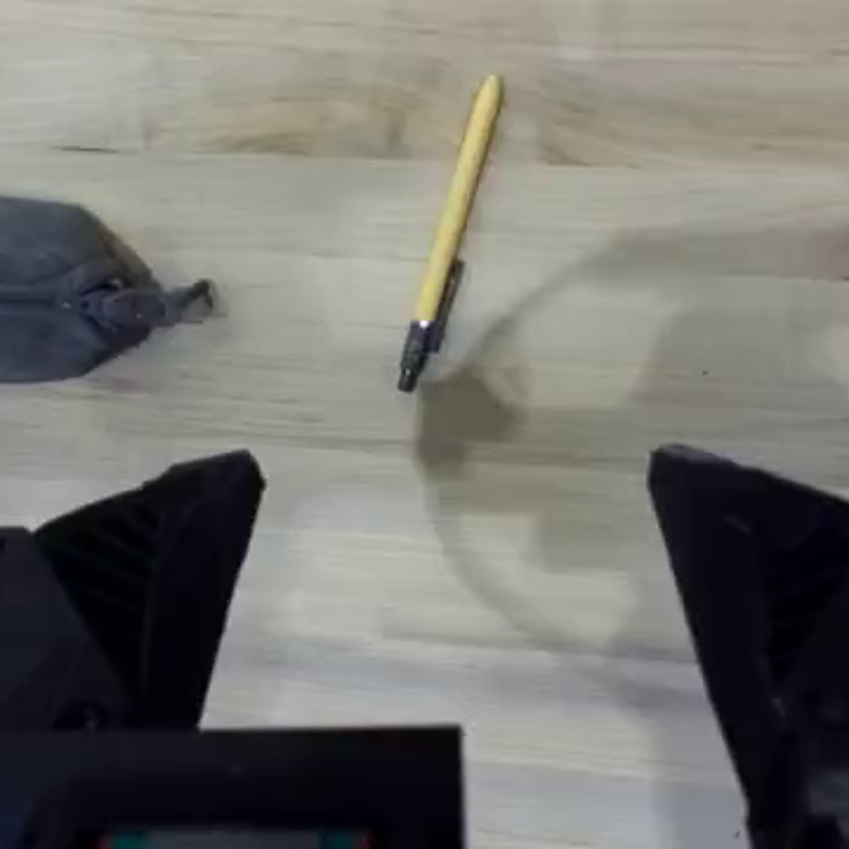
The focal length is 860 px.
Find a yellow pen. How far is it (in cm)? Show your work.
Pixel: (456, 234)
Edge pixels: (409, 390), (498, 77)
Size in pixels = √((498 - 409)² + (390 - 77)²) = 325 px
Real size ≈ 14.5 cm
Depth = focal length × real size / size in pixels = 860 × 14.5 / 325 = 38.4 cm
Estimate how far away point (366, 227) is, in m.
0.398
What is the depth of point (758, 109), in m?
0.373
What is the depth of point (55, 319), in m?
0.371
